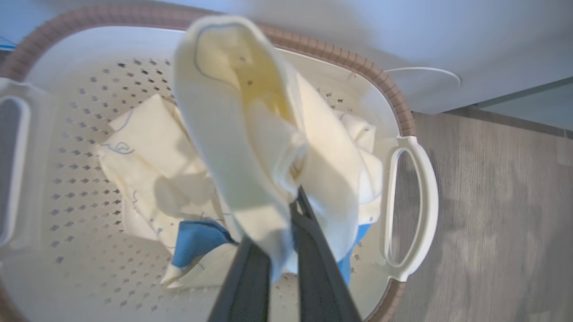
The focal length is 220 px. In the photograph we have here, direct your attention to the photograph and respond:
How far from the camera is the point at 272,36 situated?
160mm

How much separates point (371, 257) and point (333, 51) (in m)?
0.160

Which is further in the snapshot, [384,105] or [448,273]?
[448,273]

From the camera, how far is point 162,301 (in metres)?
0.184

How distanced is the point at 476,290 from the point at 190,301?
0.532 m

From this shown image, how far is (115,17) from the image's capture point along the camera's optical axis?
0.478 feet

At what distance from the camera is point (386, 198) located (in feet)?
0.543

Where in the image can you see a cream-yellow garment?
(250, 112)

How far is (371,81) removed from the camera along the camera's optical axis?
165mm

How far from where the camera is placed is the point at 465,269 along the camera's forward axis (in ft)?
1.338

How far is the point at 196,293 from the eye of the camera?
0.194 metres

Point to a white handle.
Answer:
(409,206)

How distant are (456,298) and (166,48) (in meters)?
0.601

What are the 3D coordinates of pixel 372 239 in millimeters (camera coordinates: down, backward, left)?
(65, -169, -67)

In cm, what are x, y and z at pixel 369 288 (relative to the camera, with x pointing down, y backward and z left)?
(9.9, -16.1, -6.2)

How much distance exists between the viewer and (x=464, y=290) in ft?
1.336

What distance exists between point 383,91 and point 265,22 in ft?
0.331
